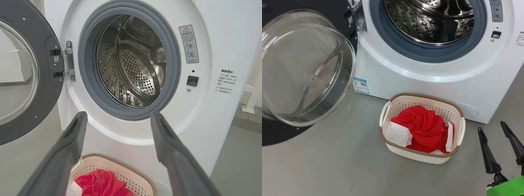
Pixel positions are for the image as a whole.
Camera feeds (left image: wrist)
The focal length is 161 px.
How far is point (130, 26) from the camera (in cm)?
78.0
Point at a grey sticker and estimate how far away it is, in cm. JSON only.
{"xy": [188, 44], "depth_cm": 34.9}
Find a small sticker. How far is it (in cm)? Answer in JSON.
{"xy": [56, 59], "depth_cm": 53.2}
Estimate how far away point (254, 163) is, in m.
0.755
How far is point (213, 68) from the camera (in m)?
0.322
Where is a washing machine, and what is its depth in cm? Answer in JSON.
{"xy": [218, 12], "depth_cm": 28.7}
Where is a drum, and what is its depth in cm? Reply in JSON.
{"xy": [133, 64], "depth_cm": 86.0}
